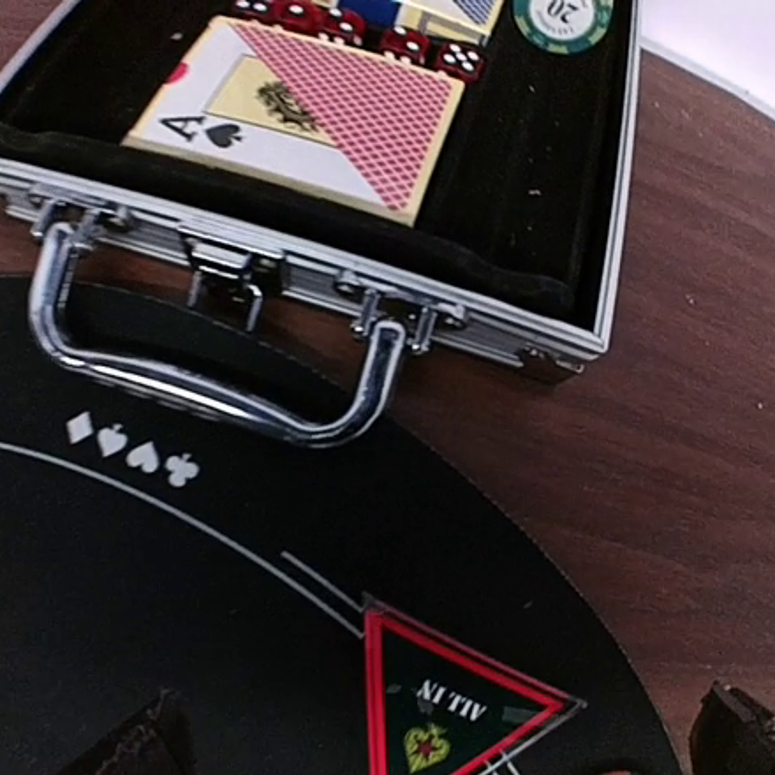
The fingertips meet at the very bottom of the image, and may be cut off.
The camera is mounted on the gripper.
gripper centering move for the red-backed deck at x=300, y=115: 1.7 inches to the left and 4.2 inches up
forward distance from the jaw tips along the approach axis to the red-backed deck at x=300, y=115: 4.7 inches
